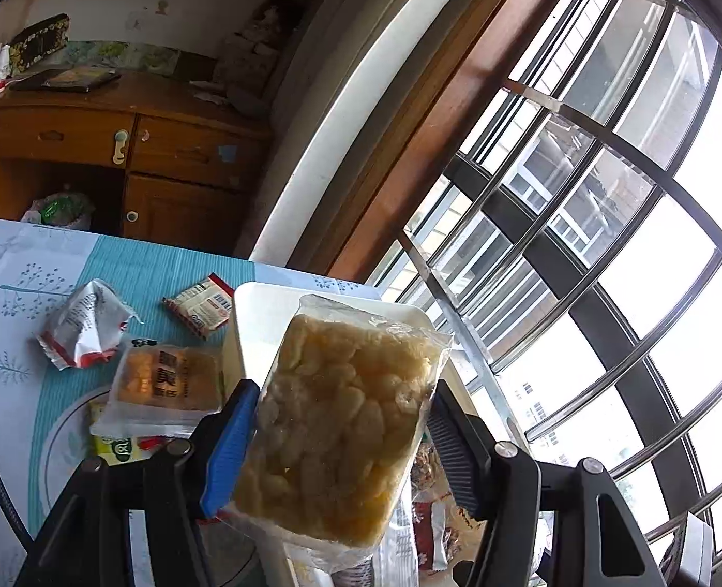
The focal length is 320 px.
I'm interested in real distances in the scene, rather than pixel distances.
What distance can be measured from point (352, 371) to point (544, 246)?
16.70 inches

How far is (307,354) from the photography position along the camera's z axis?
11.6cm

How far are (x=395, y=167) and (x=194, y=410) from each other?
526mm

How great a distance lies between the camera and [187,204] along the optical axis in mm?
742

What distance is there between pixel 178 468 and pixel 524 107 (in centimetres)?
73.8

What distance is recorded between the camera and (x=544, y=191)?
1.388ft

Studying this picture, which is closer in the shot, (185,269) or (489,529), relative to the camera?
(489,529)

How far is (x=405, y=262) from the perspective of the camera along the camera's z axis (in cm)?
74.5

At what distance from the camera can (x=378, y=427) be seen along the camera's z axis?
97 millimetres

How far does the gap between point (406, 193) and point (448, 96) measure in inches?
8.62

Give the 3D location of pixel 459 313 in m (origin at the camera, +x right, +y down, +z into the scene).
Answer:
(0.164, 0.032, 0.517)

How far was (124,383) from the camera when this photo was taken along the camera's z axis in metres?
0.181

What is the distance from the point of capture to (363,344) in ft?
0.385

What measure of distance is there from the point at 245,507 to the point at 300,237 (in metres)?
0.691

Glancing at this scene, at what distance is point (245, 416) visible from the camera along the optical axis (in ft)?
0.306

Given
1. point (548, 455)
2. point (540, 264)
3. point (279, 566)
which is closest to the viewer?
point (279, 566)

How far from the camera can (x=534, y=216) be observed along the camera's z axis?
17.14 inches

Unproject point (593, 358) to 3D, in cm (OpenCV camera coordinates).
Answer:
(31.6, 8.3, 34.0)

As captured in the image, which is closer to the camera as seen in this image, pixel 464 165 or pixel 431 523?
pixel 431 523

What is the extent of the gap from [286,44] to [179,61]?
40.8 cm

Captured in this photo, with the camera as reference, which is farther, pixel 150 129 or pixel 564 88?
pixel 150 129

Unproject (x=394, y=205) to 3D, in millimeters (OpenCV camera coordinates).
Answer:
(71, -179, 637)

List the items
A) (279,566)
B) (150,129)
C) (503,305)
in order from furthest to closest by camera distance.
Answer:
(150,129) → (503,305) → (279,566)
